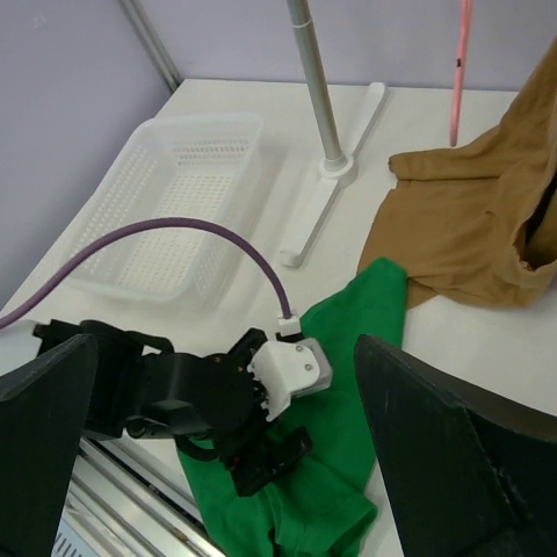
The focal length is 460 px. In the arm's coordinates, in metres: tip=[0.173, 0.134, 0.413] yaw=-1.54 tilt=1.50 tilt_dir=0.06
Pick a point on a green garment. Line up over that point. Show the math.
Green garment: at (316, 511)
Spot straight below the gripper: (382, 517)
Offset right in the image ≈ -0.056 m
Offset up in the image ≈ 0.003 m
Image right, in the arm's axes = (cos(yaw), sin(yaw)) = (cos(-1.54), sin(-1.54)) = (0.031, -1.000)
Image up, in the arm's axes = (-sin(yaw), cos(yaw)) = (1.000, 0.031)
Move = offset right × image right + offset up × image up = -0.056 × (0.031, -1.000) + 0.003 × (1.000, 0.031) = (0.001, 0.056) m
Target = tip + move = (0.173, 0.134) + (0.001, 0.056) = (0.174, 0.190) m
Length of the move = √(0.001² + 0.056²) = 0.056 m
Lined up before moving (within 0.02 m)? 0.056 ≥ 0.02, so no
